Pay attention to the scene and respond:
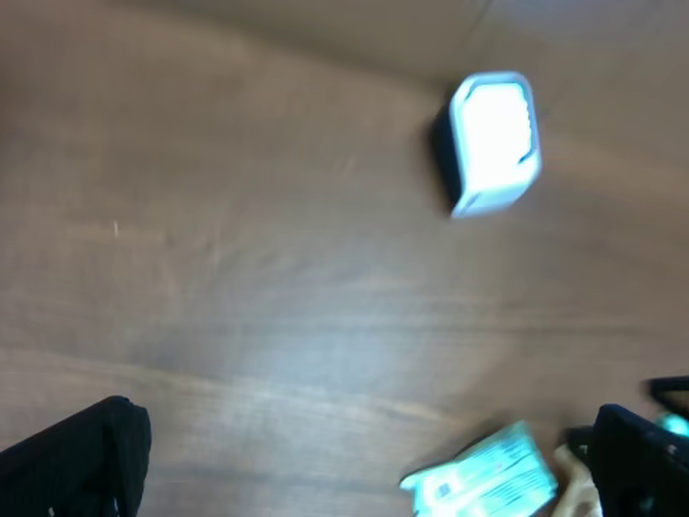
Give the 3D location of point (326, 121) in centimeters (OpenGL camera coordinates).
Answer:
(-2.0, 15.4, -52.6)

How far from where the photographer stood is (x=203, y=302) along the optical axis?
1.412 ft

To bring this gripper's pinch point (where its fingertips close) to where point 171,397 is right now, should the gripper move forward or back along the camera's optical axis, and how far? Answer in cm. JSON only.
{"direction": "forward", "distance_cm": 30.4}

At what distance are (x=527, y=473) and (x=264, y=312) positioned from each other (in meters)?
0.28

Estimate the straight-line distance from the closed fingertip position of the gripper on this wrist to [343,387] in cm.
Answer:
35.0

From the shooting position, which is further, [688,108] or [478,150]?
[688,108]

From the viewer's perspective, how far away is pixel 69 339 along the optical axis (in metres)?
0.40

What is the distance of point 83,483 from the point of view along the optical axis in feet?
0.27

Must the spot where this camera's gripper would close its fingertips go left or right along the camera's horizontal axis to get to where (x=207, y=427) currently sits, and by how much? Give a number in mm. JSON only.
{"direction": "left", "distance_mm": 118}

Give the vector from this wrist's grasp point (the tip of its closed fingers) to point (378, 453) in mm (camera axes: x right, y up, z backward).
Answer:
(28, -143, -327)

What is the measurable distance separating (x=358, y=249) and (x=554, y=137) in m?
0.33

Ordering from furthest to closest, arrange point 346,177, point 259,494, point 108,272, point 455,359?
point 346,177
point 455,359
point 108,272
point 259,494

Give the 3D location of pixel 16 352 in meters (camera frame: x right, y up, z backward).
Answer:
(-0.263, -0.076, -0.384)

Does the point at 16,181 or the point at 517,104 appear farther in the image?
the point at 517,104

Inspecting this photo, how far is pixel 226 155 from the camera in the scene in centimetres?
48.4

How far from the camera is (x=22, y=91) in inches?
17.96

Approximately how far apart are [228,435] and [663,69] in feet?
1.92

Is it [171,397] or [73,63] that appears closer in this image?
[171,397]

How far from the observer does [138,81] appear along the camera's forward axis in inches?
19.22

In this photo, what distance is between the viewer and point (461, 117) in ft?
1.54

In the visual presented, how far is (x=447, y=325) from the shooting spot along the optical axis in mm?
479

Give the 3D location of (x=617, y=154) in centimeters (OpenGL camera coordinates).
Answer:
(37.7, 14.3, -62.2)

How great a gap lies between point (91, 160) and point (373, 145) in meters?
0.29

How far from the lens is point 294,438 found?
410 mm

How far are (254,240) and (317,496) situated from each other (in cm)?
23.9

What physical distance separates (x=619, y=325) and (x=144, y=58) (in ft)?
1.99

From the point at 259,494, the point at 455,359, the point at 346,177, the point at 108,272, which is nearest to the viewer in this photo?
the point at 259,494
